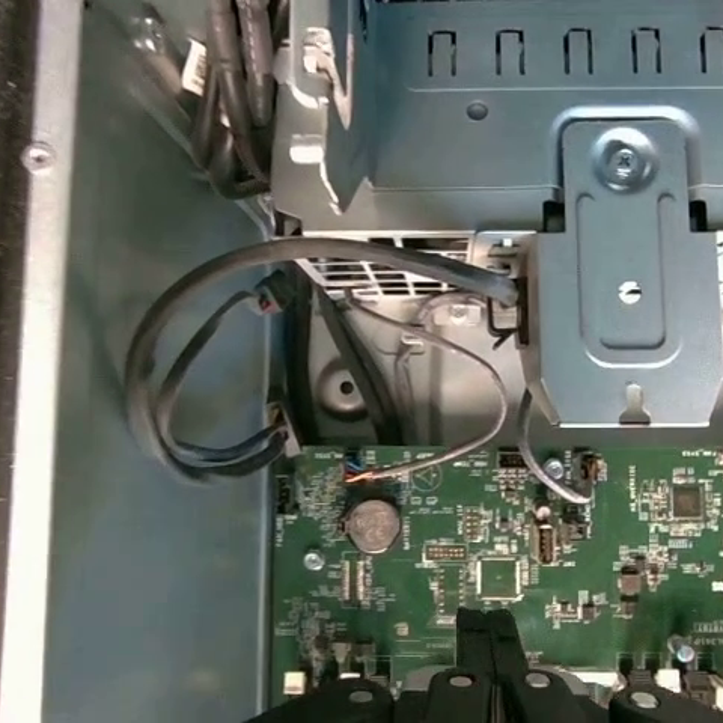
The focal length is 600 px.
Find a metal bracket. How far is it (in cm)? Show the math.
Location: (624, 350)
Edges: (623, 121), (623, 422)
Apparent size = 422 - 121 = 301 px
Real size ≈ 8.2 cm
Distance from the camera = focal length · real size / apparent size = 600 · 8.2 / 301 = 16.3 cm
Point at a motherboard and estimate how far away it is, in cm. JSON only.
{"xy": [701, 579], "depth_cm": 23.0}
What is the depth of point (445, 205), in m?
0.163
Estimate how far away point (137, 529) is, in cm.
13.8
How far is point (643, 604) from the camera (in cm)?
22.9
